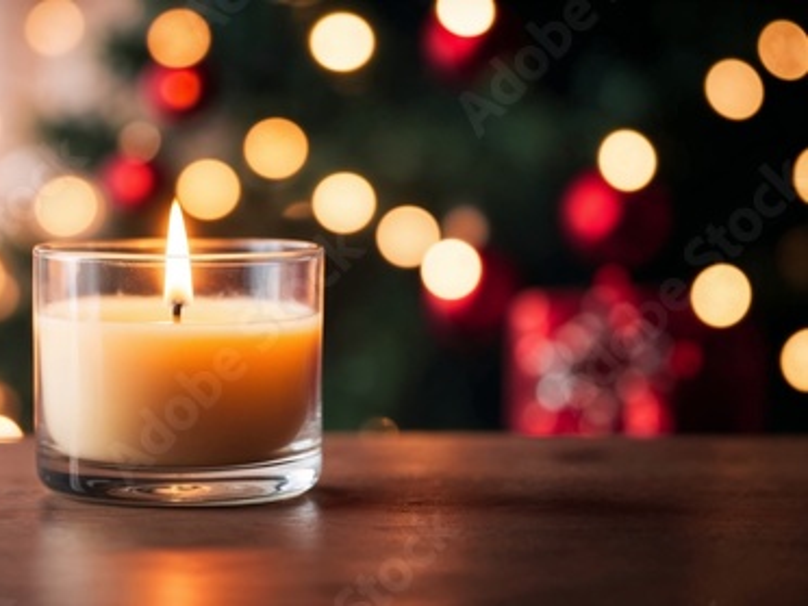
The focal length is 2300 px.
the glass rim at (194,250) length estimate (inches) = 3.3
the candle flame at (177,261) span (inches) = 1.1
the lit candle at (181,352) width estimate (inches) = 3.0
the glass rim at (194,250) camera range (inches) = 26.9
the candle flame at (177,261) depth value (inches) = 24.0
